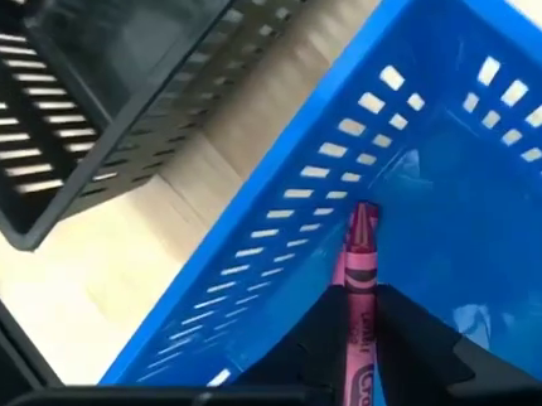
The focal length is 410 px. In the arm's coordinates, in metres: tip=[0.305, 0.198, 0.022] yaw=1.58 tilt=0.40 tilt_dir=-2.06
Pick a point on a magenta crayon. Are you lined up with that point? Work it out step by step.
Magenta crayon: at (359, 250)
Spot straight below the gripper: (385, 272)
Offset right in the image: about 0.000 m
Offset up in the image: about 0.014 m
Image right, in the arm's axes = (cos(yaw), sin(yaw)) = (cos(1.58), sin(1.58)) = (-0.009, 1.000)
Image up, in the arm's axes = (-sin(yaw), cos(yaw)) = (-1.000, -0.009)
Move = offset right * image right + offset up * image up = 0.000 * (-0.009, 1.000) + 0.014 * (-1.000, -0.009) = (-0.014, 0.000) m
Target = tip + move = (0.305, 0.198) + (-0.014, 0.000) = (0.291, 0.198) m
Distance to move = sqrt((-0.014)^2 + 0.000^2) = 0.014 m
Lined up (within 0.02 m)? 0.014 < 0.02, so yes
